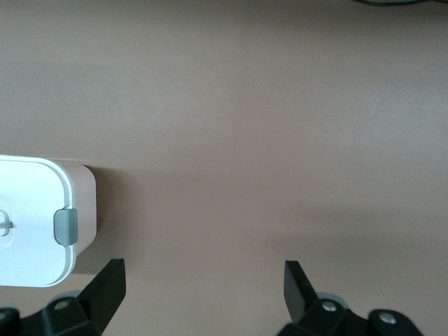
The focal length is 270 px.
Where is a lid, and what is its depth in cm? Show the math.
Pixel: (38, 213)
Edge pixels: (38, 158), (38, 286)
Apparent span = 286 - 158 = 128 px
True span: about 23.0 cm
Distance = focal length * true span / apparent span = 270 * 23.0 / 128 = 48.5 cm
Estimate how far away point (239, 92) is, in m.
0.586
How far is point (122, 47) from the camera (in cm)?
58.5
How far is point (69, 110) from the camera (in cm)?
60.2
